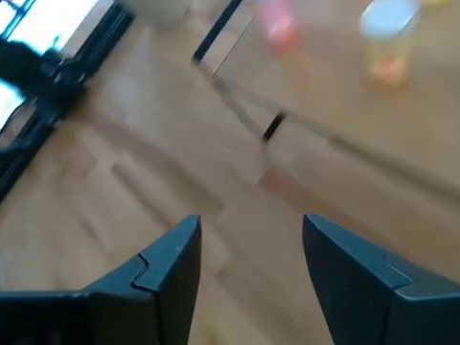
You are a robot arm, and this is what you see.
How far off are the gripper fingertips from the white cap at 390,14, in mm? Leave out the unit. 148
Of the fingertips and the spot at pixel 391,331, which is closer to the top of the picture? the fingertips
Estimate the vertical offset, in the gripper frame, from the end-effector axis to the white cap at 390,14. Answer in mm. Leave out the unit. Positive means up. 78
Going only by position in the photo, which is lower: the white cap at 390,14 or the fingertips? the fingertips
